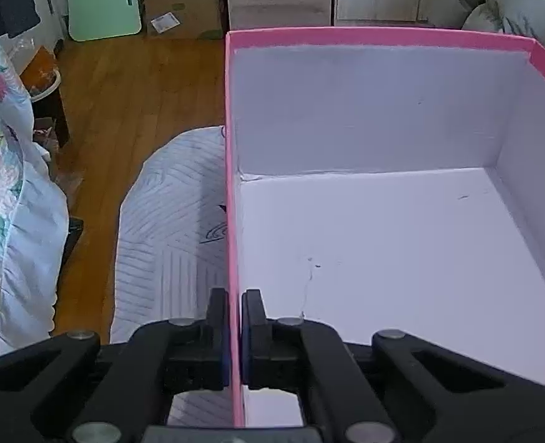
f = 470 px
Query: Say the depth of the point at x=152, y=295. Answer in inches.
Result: 9.7 inches
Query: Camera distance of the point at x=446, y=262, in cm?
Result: 27.5 centimetres
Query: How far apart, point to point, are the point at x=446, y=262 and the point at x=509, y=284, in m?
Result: 0.044 metres
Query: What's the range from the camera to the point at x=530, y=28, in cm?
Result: 84.4 centimetres
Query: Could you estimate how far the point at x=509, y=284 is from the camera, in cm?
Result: 26.2 centimetres
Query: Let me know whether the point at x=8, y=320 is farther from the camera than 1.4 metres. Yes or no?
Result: no
